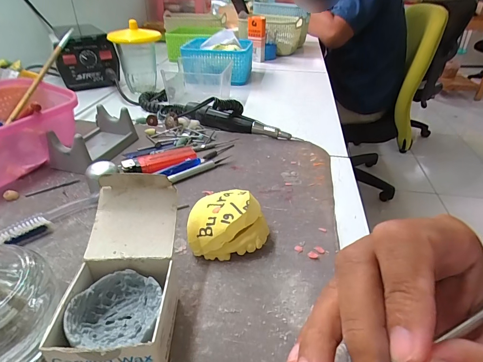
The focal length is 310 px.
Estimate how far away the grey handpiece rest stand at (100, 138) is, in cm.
36.8
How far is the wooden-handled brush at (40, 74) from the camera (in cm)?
38.2
